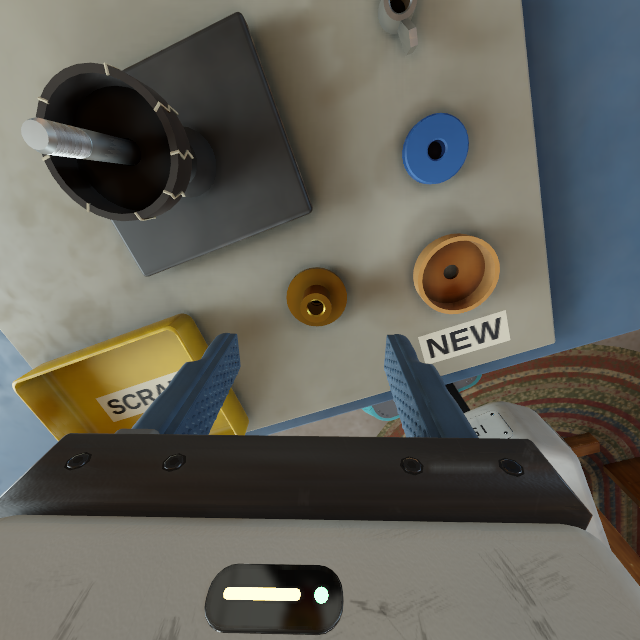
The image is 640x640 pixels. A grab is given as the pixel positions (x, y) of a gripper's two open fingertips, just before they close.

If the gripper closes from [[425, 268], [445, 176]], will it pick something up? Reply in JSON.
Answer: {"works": false, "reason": "finger_hits_object"}

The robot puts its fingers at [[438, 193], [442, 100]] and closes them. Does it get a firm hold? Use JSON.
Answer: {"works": true}

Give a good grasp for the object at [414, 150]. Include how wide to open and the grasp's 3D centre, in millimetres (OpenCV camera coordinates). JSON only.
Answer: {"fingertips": [[422, 97], [441, 199]], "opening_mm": 62, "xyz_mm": [73, -110, 205]}

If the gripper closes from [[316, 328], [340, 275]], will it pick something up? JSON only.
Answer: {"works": true}

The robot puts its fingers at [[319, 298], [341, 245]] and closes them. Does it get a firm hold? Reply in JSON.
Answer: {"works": false, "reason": "finger_hits_object"}

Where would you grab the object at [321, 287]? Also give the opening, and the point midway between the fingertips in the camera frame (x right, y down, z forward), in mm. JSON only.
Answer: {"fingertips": [[277, 290], [358, 301]], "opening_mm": 62, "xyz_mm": [-1, -18, 240]}

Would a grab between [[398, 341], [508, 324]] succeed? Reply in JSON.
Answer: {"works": false, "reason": "misses"}

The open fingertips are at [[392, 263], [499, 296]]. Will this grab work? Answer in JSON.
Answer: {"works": true}

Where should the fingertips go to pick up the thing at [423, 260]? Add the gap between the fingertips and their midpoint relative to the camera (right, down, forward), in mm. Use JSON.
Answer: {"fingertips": [[418, 314], [488, 225]], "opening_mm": 78, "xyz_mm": [97, -35, 233]}

